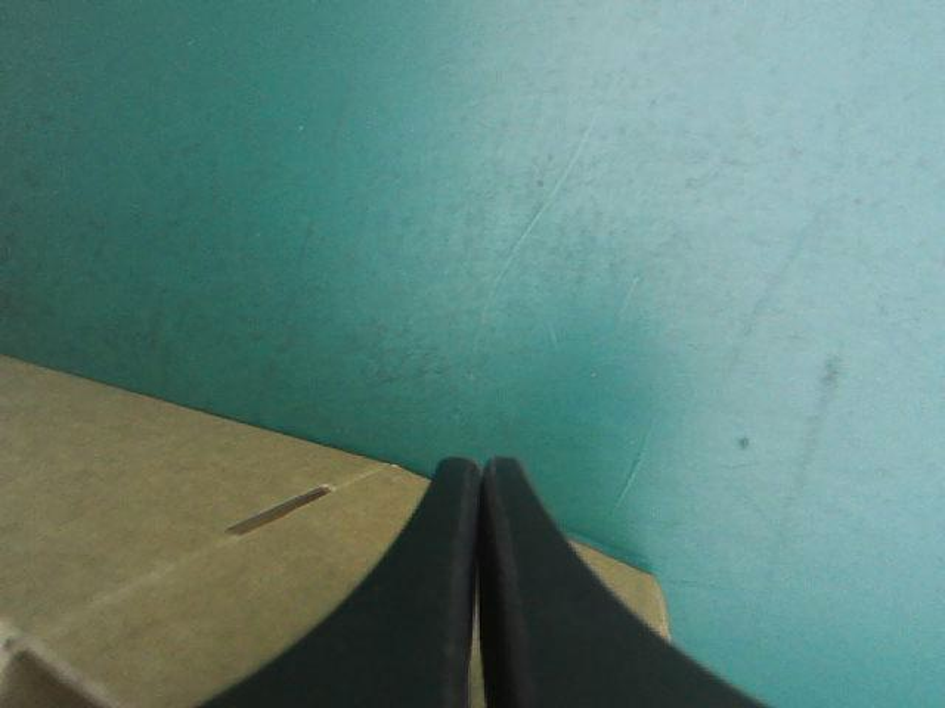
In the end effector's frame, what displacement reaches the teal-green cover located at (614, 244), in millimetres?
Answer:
Looks like 50 mm to the right, 6 mm up and 151 mm forward.
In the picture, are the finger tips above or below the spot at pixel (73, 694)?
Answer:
In the picture, the finger tips are above the spot at pixel (73, 694).
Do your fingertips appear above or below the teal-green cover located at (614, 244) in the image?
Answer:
The fingertips appear below the teal-green cover located at (614, 244) in the image.
